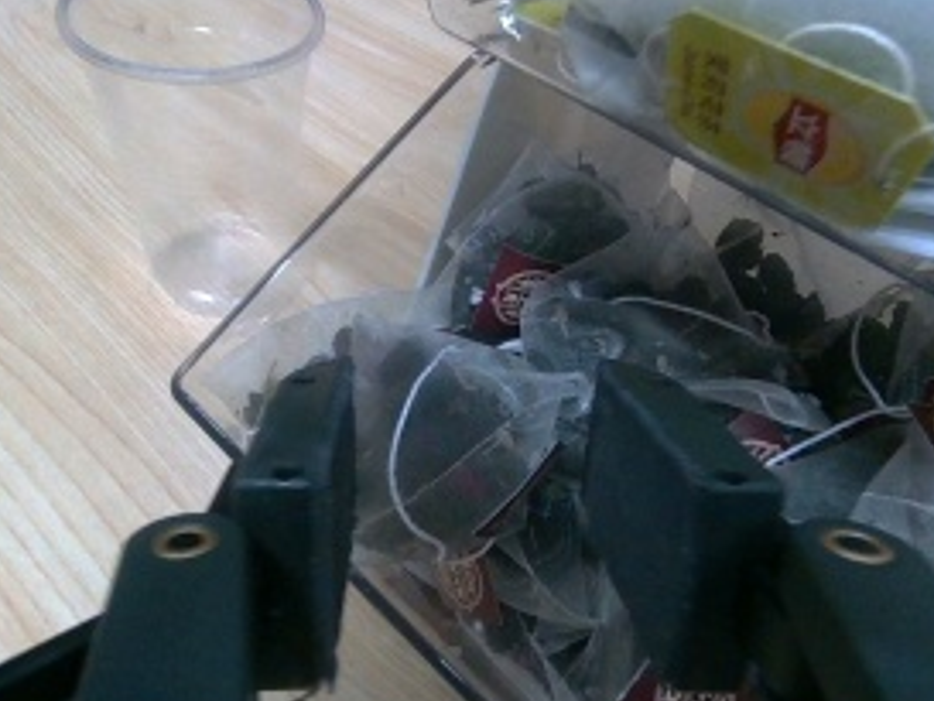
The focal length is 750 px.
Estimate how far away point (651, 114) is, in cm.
10.9
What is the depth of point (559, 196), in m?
0.17
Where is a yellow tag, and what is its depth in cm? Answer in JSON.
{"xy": [829, 141], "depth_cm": 8.8}
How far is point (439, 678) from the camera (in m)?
0.19
